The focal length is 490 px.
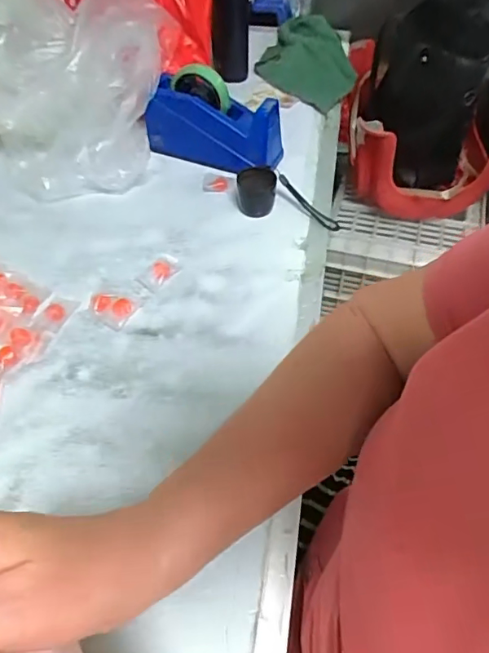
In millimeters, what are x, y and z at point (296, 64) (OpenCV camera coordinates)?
(93, -471, 890)

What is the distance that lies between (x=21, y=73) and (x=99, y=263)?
0.328 metres

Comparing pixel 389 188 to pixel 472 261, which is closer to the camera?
pixel 472 261

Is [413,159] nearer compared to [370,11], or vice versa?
[413,159]

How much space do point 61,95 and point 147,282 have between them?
317mm

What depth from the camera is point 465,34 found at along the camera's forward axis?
85.5 cm

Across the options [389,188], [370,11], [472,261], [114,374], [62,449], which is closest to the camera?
[472,261]

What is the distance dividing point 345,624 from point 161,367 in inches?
12.65

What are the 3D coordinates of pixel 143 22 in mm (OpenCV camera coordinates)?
(-144, -433, 705)

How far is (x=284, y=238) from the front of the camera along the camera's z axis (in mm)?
657

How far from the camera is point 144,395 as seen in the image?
515 mm

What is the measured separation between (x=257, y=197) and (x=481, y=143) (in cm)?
57.2

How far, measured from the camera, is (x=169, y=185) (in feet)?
2.354

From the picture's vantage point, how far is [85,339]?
559 millimetres

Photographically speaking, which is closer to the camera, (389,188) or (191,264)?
(191,264)

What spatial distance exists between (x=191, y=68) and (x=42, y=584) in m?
0.661

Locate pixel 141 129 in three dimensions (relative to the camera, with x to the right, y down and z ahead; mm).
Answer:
(-154, -294, 738)

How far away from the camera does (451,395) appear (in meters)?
0.225

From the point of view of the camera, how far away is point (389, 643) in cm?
23.1

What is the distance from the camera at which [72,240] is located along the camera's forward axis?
0.651m

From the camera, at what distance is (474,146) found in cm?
97.8

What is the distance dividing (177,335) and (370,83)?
639 mm

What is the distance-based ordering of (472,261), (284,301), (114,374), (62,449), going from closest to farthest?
1. (472,261)
2. (62,449)
3. (114,374)
4. (284,301)
